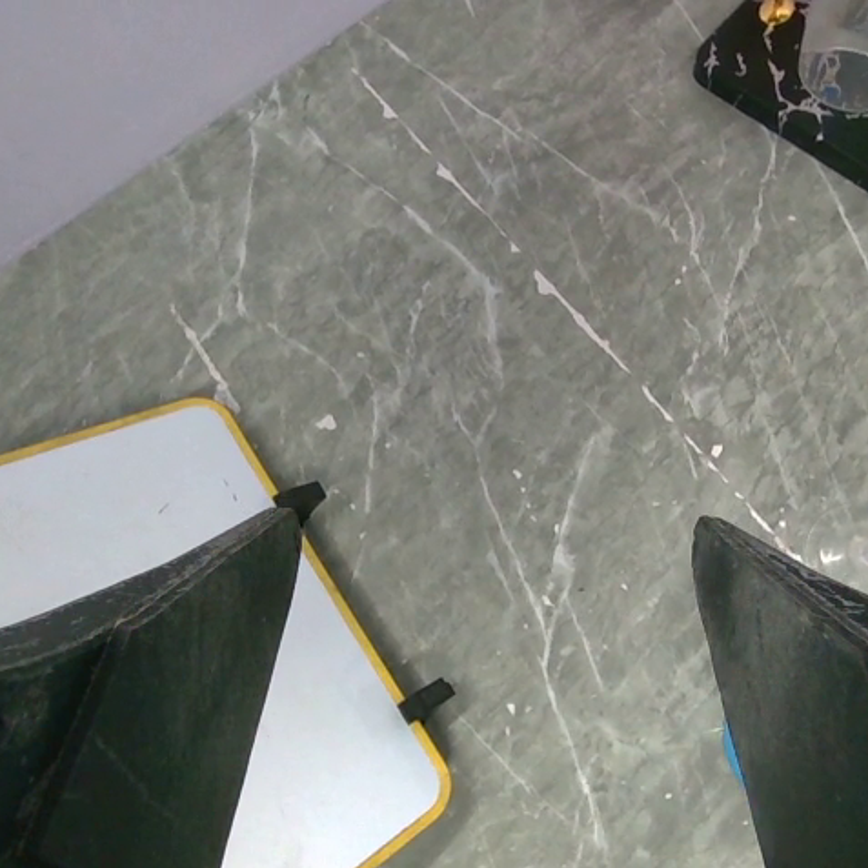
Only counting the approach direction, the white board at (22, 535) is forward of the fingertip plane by 4.8in.
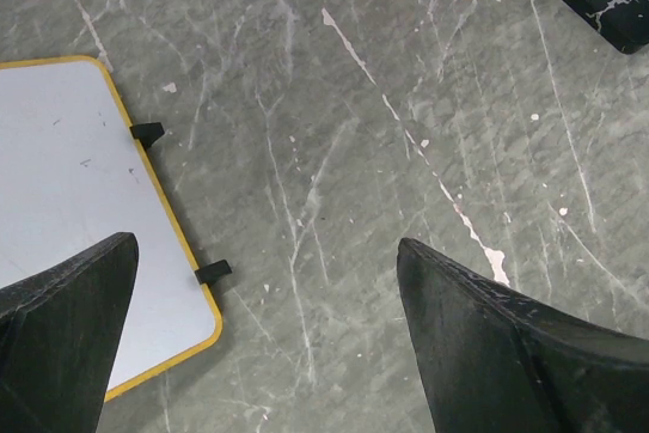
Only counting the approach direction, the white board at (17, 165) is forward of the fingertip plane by 6.8in.
